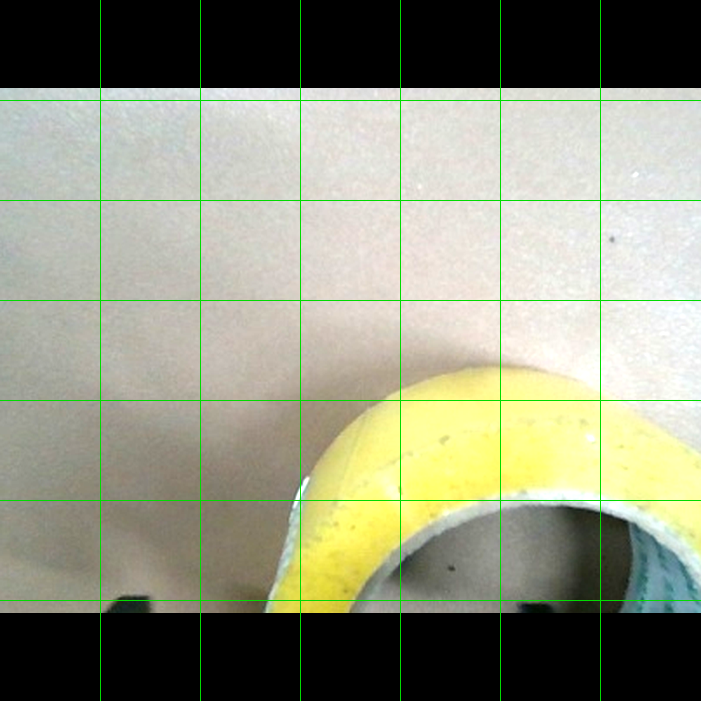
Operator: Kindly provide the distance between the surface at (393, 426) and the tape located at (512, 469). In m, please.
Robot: approx. 0.030 metres
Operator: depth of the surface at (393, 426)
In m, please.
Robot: approx. 0.135 metres
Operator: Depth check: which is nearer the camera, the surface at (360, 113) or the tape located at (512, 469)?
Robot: the tape located at (512, 469)
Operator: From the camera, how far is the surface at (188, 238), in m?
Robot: approx. 0.160 metres
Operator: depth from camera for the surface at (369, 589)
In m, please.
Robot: approx. 0.118 metres
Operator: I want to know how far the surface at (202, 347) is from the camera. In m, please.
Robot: approx. 0.164 metres
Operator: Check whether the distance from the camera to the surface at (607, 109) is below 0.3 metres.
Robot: yep
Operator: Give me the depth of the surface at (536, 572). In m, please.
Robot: approx. 0.170 metres
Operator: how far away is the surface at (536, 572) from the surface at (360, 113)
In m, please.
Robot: approx. 0.121 metres
